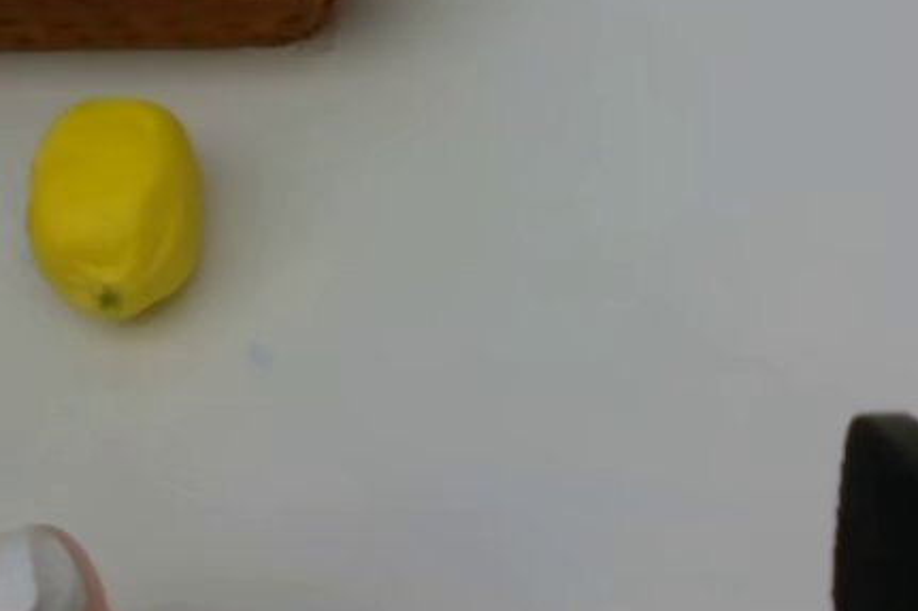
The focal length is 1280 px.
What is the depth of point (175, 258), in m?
0.432
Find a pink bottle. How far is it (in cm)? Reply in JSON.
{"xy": [30, 592], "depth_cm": 27.3}
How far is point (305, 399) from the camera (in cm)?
42.7
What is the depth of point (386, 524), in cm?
39.6
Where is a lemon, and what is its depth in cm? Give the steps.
Position in the image: (116, 188)
Edges: (115, 98), (115, 320)
Span in pixels = 320 - 98 = 222 px
Actual span: about 8.0 cm
Distance = focal length * actual span / span in pixels = 1280 * 8.0 / 222 = 46.1 cm
